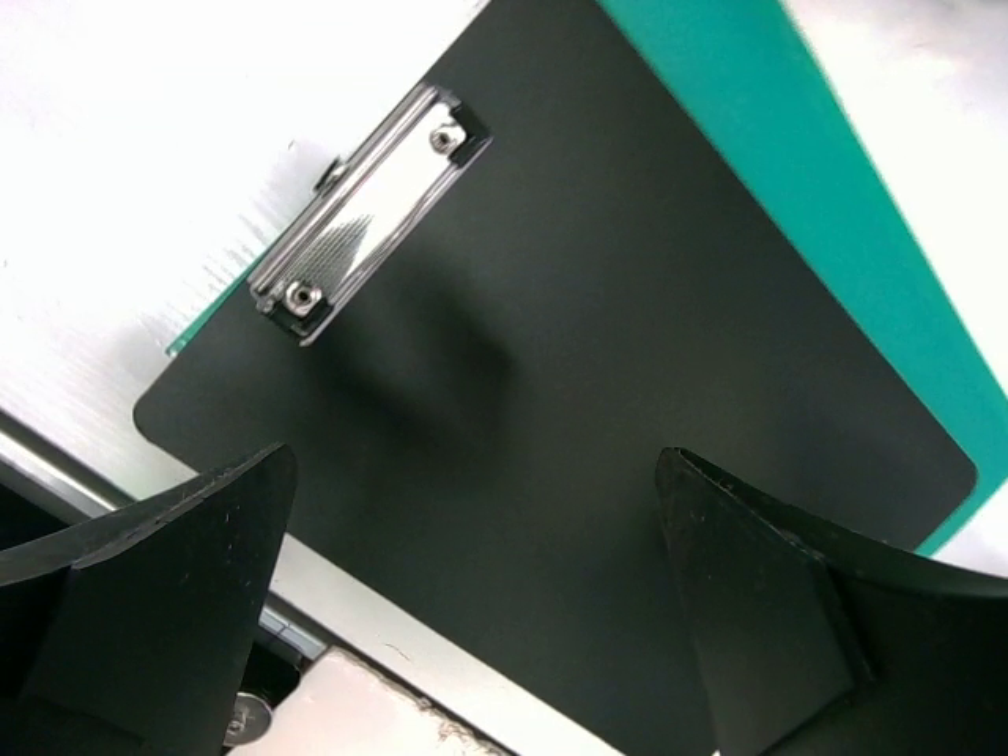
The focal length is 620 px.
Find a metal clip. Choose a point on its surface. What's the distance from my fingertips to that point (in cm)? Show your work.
Where the fingertips would meet: pixel (475, 458), depth ~ 14.9 cm
Metal clip: pixel (366, 213), depth ~ 21.2 cm
Forward = object depth - fingertip depth = 21.2 - 14.9 = 6.3 cm
Right of the fingertips ~ -4.0 cm
Down from the fingertips ~ -7.7 cm
Distance = sqrt(forward**2 + right**2 + down**2) = sqrt(6.3**2 + (-4.0)**2 + (-7.7)**2) = 10.7 cm
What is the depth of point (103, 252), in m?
0.209
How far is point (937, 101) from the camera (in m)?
0.248
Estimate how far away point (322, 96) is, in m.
0.207
